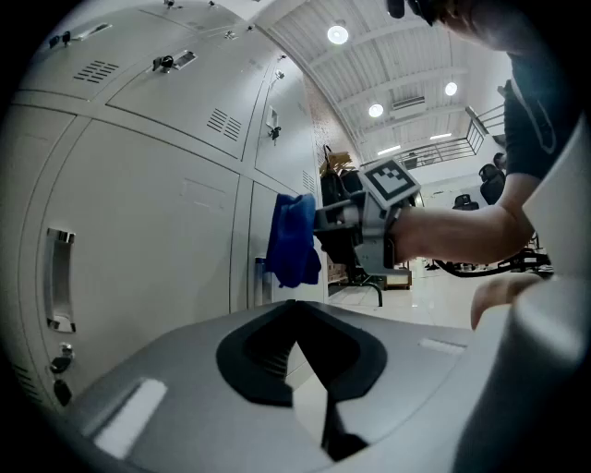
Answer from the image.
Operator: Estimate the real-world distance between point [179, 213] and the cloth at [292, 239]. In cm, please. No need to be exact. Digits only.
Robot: 15
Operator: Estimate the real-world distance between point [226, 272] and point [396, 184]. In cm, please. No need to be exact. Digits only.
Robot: 27
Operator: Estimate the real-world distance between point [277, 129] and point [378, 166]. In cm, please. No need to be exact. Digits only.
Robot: 27
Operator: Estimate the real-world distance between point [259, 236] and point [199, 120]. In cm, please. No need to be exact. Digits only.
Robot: 24
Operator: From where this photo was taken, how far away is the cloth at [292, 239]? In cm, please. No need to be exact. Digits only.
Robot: 19
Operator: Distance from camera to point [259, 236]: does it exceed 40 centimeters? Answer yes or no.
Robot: no
